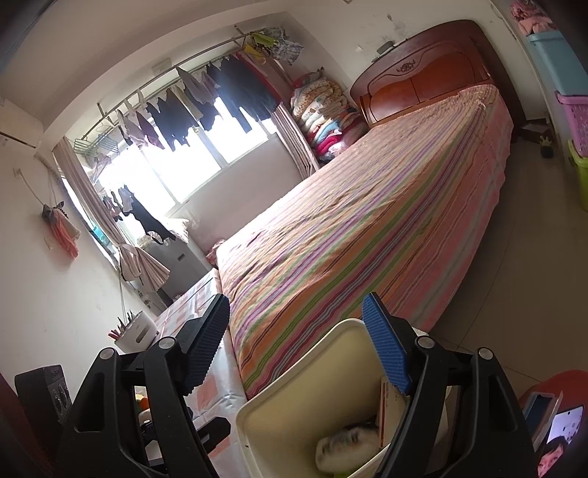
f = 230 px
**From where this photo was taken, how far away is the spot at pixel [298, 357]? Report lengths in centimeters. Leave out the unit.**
38

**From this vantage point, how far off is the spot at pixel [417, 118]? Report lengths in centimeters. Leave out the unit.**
122

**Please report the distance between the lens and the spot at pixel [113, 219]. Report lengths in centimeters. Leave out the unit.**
152

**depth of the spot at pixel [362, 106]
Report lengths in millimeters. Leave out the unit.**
2085

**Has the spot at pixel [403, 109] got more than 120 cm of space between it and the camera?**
yes

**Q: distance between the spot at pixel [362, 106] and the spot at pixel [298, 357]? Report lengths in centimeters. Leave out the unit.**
250

